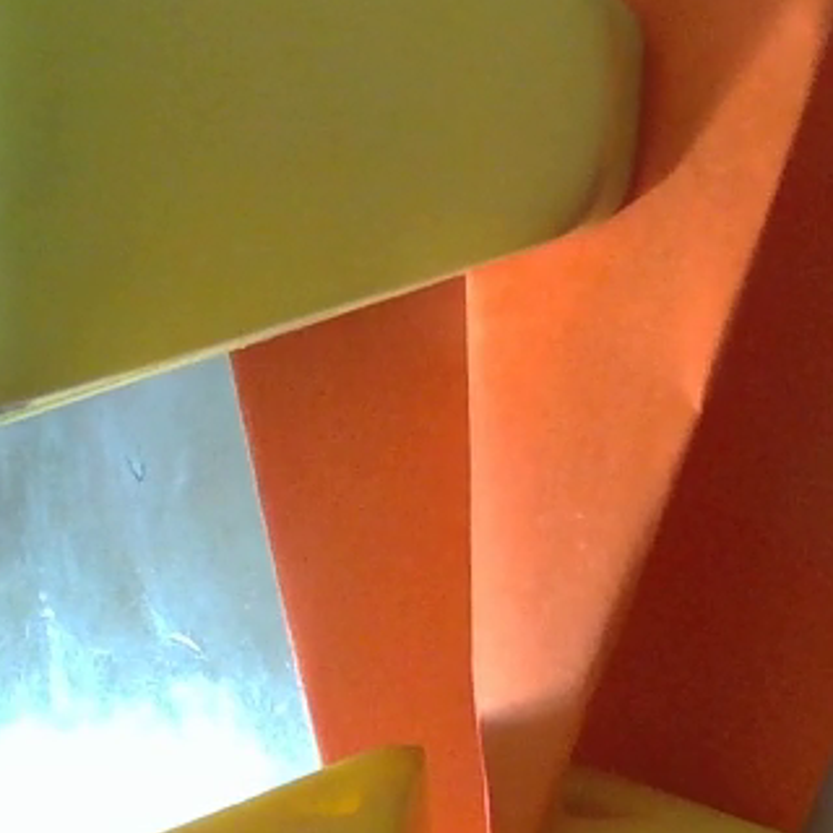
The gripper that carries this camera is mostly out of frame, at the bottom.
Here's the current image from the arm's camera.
In the plane normal to the approach direction, the tool must move to align with the orange paper seen at (532, 381) by 0.3 centimetres right and 3.7 centimetres up.
The estimated depth of the orange paper seen at (532, 381) from the camera is 8.7 centimetres.
